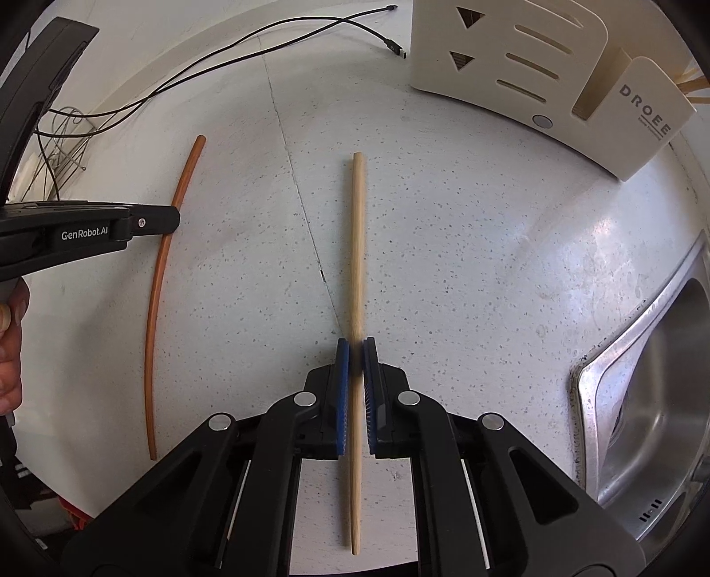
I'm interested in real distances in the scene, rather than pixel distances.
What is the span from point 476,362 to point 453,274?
4.6cm

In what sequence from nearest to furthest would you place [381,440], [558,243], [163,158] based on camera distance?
[381,440] < [558,243] < [163,158]

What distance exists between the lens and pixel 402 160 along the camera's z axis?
0.150 m

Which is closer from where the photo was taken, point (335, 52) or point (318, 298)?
point (318, 298)

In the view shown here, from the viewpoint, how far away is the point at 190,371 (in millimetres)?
133

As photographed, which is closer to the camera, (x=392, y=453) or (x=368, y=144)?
(x=392, y=453)

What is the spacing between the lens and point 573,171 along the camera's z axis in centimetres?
13.9

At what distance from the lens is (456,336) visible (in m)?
0.125

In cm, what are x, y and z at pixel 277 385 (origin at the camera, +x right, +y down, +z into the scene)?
(-3.8, 5.3, 12.7)

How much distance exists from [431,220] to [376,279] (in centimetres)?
4.4

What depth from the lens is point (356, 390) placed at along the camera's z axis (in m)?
0.121

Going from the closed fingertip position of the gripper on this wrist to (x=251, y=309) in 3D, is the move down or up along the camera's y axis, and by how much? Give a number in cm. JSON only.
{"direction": "up", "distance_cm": 2.1}

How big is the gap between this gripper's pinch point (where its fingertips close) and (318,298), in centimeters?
3.4

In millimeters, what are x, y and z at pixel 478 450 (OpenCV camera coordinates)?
(36, 49, 61)

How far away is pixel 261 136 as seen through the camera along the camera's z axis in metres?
0.167

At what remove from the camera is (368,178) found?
0.149 meters

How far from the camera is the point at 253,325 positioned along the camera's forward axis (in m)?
0.136

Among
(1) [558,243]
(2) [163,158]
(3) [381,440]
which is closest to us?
(3) [381,440]

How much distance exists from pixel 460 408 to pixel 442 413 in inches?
2.24

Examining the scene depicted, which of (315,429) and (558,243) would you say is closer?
(315,429)

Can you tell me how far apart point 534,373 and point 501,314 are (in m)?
0.039

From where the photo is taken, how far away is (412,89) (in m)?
0.165

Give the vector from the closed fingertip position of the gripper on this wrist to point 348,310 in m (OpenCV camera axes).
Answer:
(-0.004, -0.022, 0.004)

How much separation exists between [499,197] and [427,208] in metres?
0.047

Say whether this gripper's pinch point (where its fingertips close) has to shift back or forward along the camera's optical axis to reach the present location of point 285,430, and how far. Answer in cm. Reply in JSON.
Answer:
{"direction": "back", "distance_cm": 6.4}

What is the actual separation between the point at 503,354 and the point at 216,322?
0.155m

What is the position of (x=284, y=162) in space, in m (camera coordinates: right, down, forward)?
(-0.043, -0.075, 0.158)
